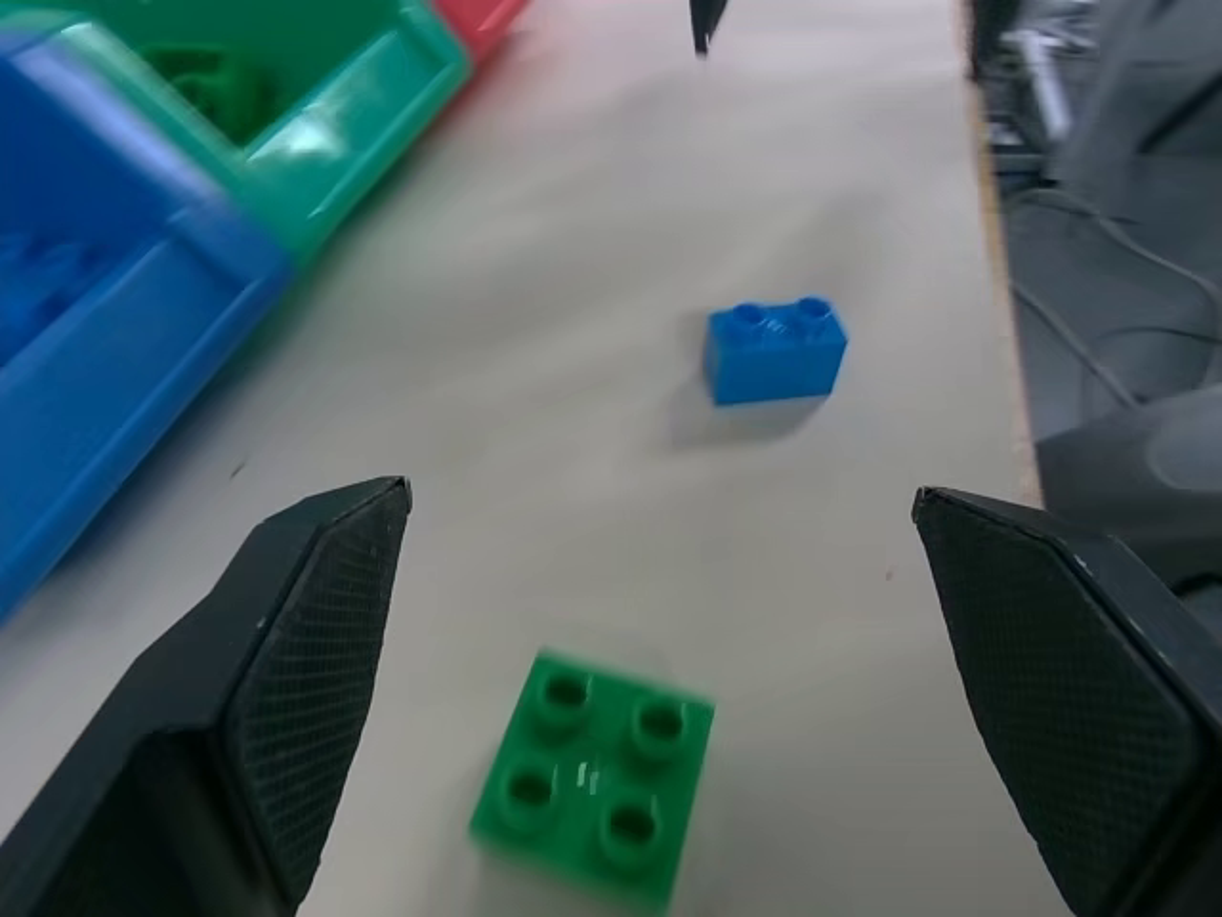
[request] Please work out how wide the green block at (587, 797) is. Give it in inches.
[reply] 1.2
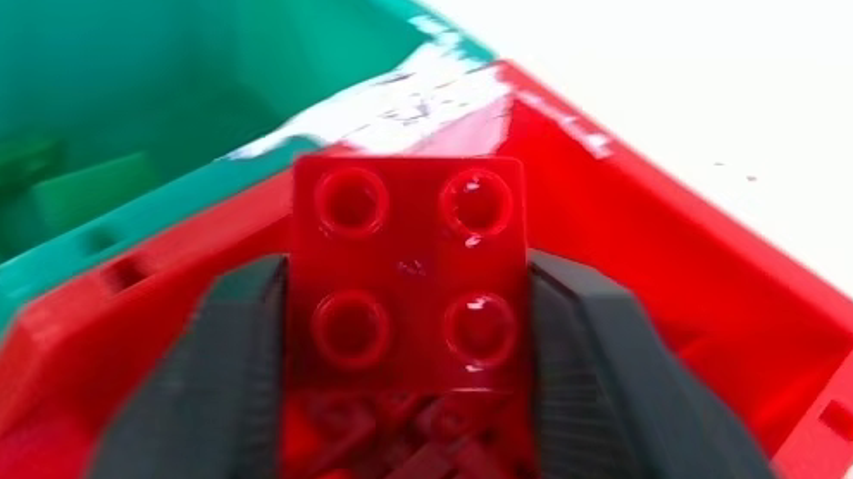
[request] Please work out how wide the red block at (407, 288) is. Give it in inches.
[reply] 1.2
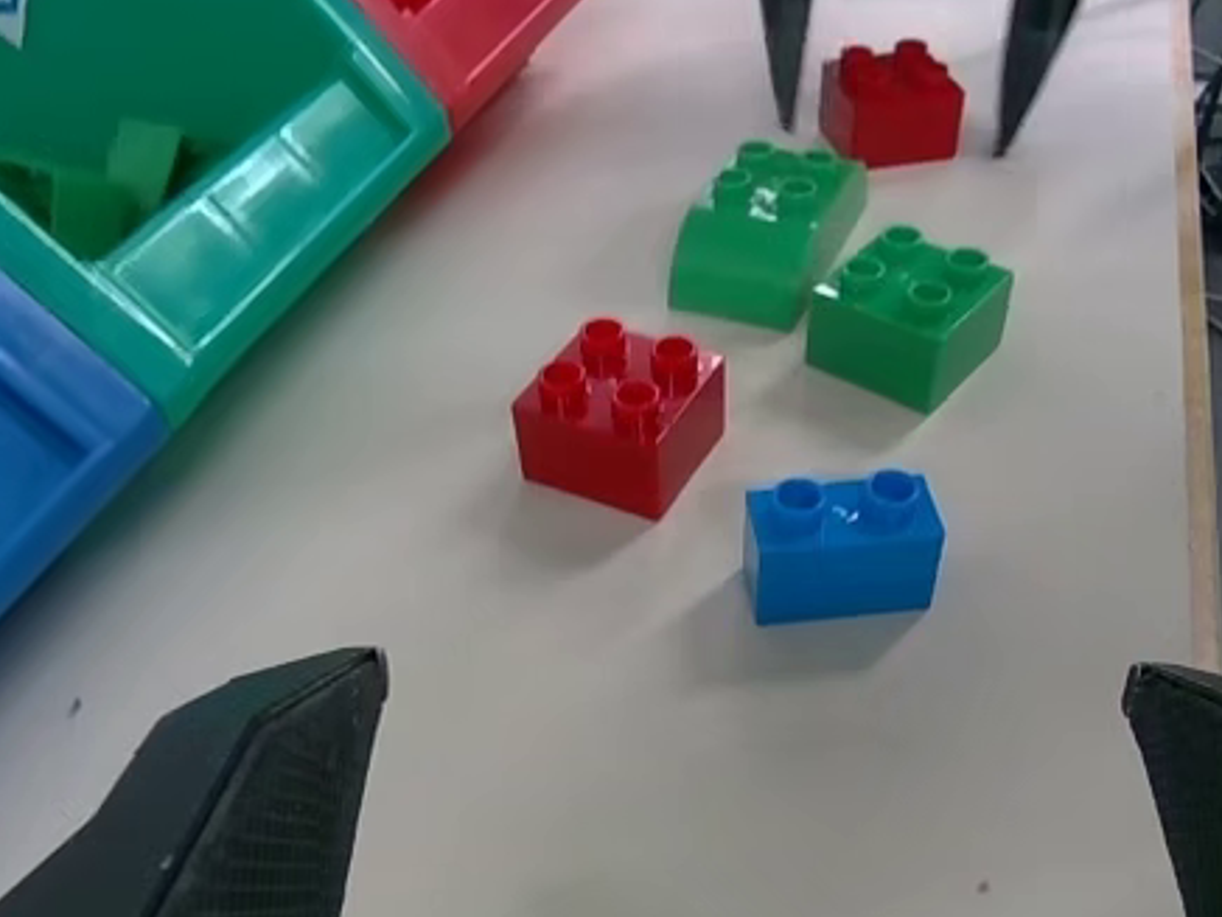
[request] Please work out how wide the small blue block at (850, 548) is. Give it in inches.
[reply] 0.9
